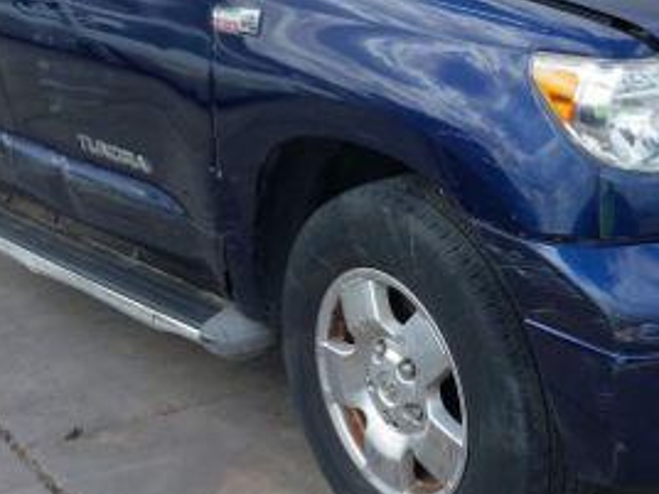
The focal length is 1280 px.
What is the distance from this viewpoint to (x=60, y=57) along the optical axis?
3584 mm

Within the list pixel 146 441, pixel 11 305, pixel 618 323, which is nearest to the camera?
pixel 618 323

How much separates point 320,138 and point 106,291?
3.62 feet

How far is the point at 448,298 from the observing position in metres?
2.42

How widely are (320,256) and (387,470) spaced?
49 centimetres

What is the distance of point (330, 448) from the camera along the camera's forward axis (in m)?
2.98

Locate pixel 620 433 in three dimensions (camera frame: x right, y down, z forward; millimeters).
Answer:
(509, 326, 2240)

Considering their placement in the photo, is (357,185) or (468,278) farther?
(357,185)

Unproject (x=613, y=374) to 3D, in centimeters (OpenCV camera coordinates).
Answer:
(48, 22, 217)

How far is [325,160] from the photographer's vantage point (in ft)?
9.34

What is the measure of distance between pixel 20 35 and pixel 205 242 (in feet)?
3.23

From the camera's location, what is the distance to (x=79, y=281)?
369cm

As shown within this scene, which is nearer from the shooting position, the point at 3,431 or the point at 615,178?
the point at 615,178

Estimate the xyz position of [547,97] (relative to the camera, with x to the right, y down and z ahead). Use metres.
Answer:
(0.38, -0.26, 2.22)

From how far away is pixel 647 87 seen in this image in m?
2.17

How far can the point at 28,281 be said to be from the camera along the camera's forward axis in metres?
4.89

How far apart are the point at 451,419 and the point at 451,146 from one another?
2.02ft

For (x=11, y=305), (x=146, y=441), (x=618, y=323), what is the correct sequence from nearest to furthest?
(x=618, y=323)
(x=146, y=441)
(x=11, y=305)

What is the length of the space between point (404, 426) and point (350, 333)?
23 cm

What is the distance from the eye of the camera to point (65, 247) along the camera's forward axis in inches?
157

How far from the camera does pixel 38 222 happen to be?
4317 millimetres

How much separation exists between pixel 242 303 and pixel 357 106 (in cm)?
86

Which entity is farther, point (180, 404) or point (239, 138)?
point (180, 404)
